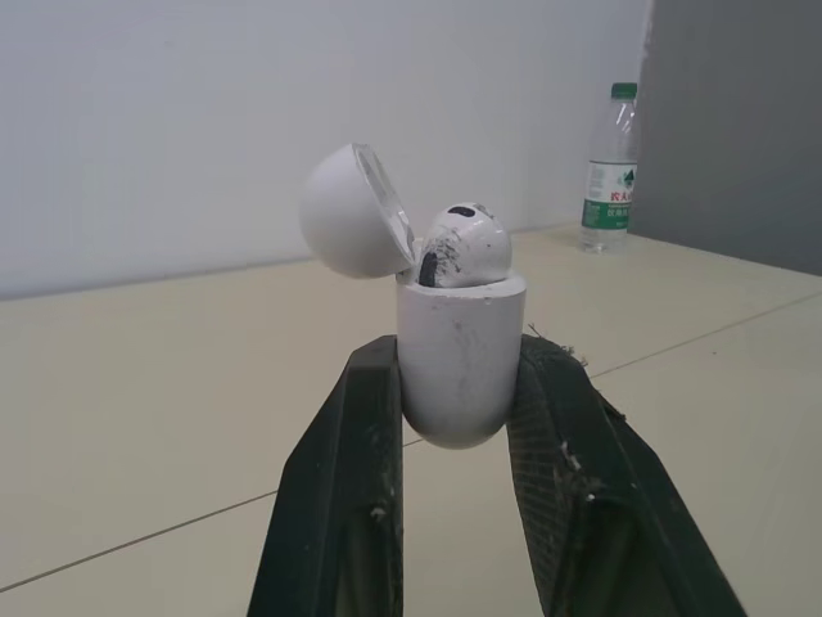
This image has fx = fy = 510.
Prompt: Hey, can you tell me if the earbud is wider than 0.026 m? (yes/no)
Response: no

Prompt: Quick check: is the lid narrow enough for fingers that open to 0.03 m? (yes/no)
Response: yes

